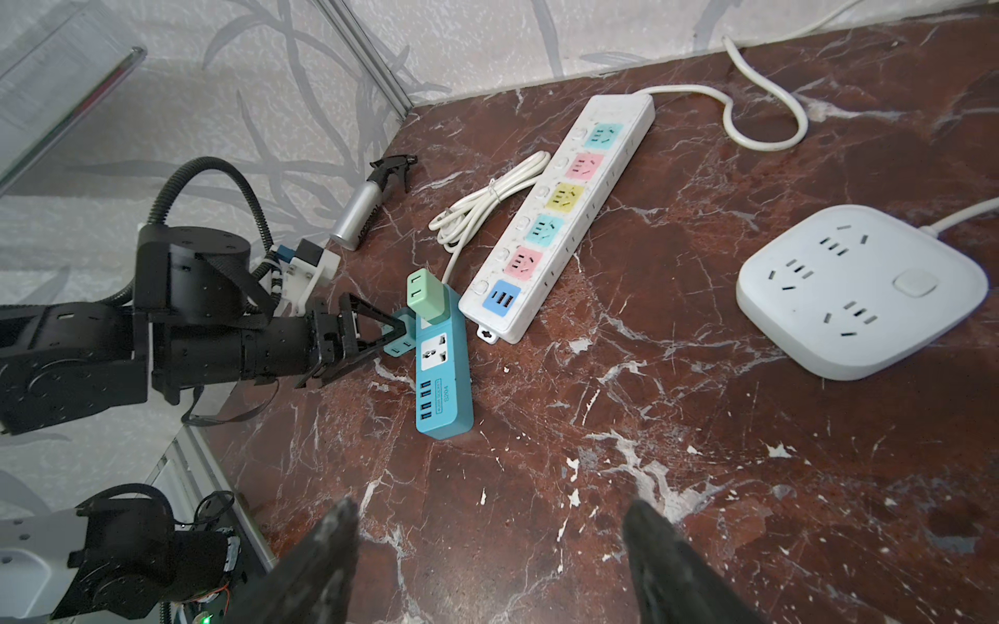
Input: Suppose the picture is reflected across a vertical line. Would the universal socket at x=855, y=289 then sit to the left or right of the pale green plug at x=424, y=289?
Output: left
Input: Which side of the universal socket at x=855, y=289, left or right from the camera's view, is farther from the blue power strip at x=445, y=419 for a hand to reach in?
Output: right
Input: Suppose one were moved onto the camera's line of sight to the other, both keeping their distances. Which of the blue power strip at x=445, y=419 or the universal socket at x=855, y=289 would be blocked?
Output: the blue power strip
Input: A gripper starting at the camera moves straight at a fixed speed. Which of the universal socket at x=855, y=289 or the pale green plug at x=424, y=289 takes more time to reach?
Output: the pale green plug
